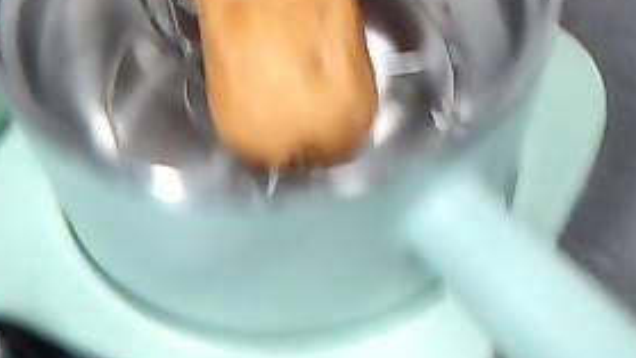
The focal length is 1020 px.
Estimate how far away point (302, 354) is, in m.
0.309
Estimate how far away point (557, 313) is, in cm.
24.4
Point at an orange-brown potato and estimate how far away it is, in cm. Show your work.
Position in the image: (279, 21)
Endpoints: (202, 39), (362, 10)
Size in the image = √((362 - 202)² + (39 - 10)²) = 163 px
Physical size ≈ 4.4 cm
Depth = focal length × physical size / size in the image = 1020 × 4.4 / 163 = 27.5 cm
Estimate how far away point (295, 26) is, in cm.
27.0
